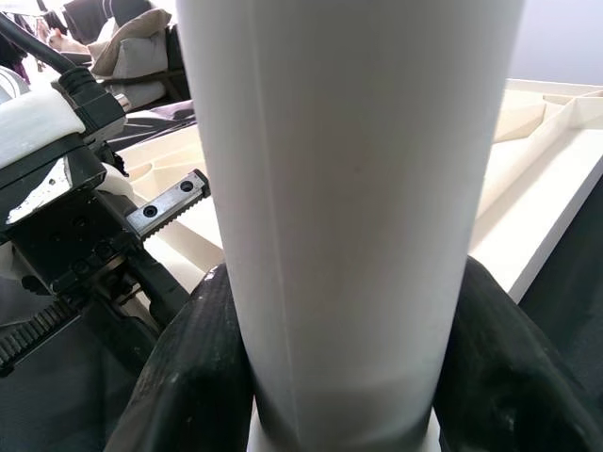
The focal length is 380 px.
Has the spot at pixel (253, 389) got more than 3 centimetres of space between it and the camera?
Yes
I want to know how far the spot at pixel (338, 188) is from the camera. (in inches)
2.3 inches
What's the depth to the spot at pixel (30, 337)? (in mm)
143 millimetres
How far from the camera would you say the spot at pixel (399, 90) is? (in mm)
50 millimetres
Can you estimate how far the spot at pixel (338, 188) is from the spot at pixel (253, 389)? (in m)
0.037 metres
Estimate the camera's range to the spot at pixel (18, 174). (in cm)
11.0 centimetres
